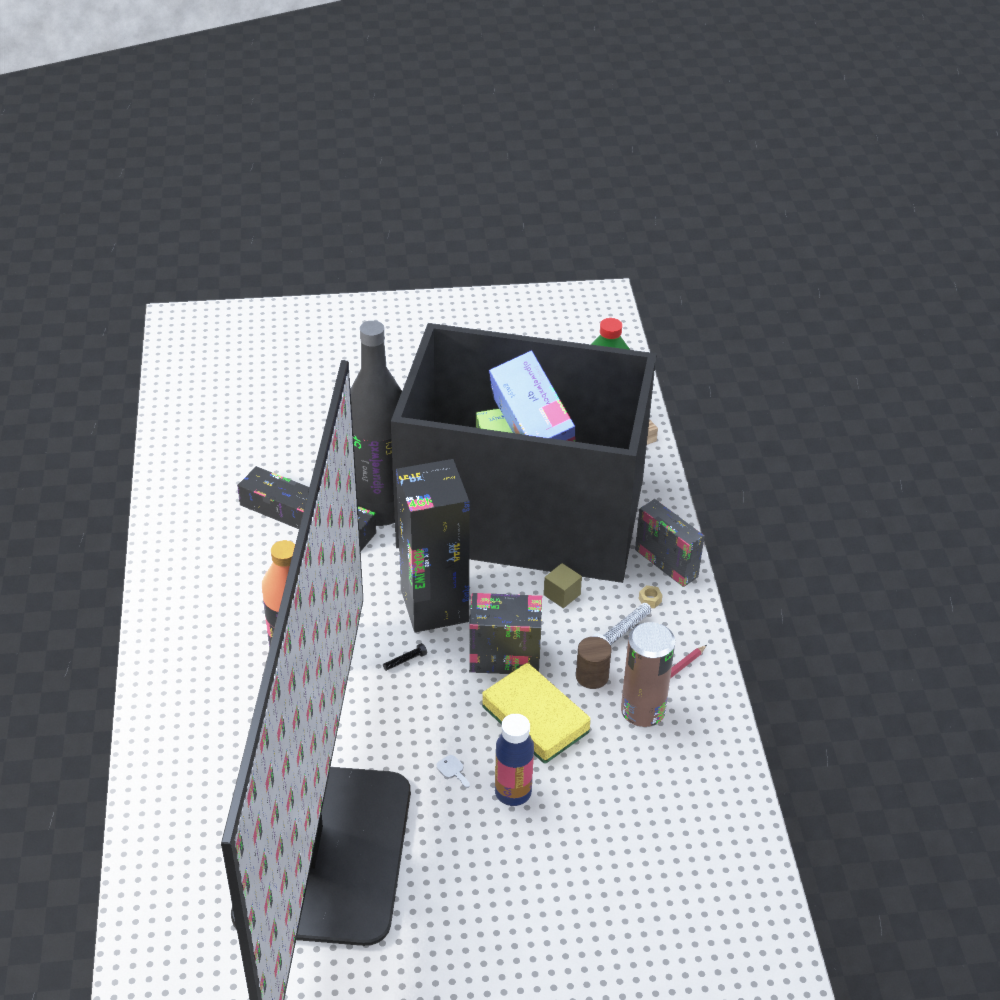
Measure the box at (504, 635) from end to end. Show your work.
True size ~ 10.0 cm
Edges: (503, 673), (506, 594)
Apparent size = sqrt((506 - 503)**2 + (673 - 594)**2) = 79 px
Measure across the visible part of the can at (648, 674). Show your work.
True size ~ 5.0 cm
Edges: (625, 672), (669, 677)
Apparent size = sqrt((669 - 625)**2 + (677 - 672)**2) = 44 px
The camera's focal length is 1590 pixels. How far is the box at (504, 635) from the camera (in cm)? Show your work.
Distance from the camera = focal length * true size / apparent size = 1590 * 10.0 / 79 = 201.3 cm
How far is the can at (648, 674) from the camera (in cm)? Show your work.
Distance from the camera = focal length * true size / apparent size = 1590 * 5.0 / 44 = 180.7 cm
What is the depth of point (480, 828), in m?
1.775
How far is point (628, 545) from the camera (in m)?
2.043
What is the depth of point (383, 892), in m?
1.702
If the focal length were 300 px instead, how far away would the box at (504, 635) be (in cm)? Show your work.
Distance from the camera = focal length * true size / apparent size = 300 * 10.0 / 79 = 38.0 cm
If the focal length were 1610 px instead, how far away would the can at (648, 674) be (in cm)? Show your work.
Distance from the camera = focal length * true size / apparent size = 1610 * 5.0 / 44 = 183.0 cm
